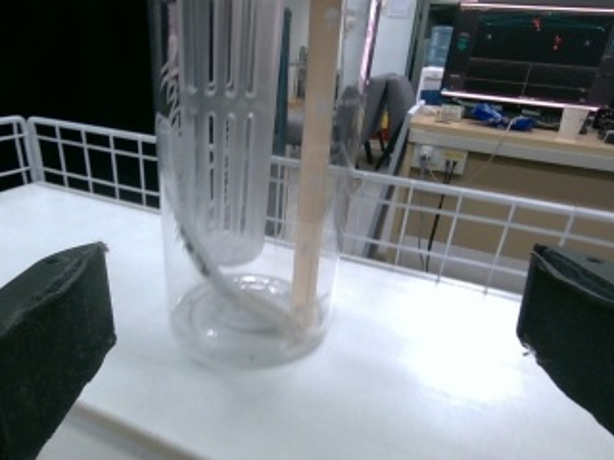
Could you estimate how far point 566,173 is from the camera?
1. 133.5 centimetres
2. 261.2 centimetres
1.
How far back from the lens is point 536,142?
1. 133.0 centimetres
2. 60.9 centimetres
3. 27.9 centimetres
1.
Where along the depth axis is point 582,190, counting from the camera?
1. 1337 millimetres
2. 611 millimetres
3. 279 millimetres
1.
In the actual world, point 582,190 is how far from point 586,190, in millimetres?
10 millimetres
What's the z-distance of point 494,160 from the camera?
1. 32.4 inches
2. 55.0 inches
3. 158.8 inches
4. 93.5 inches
2.
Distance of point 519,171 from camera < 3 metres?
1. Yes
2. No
1.
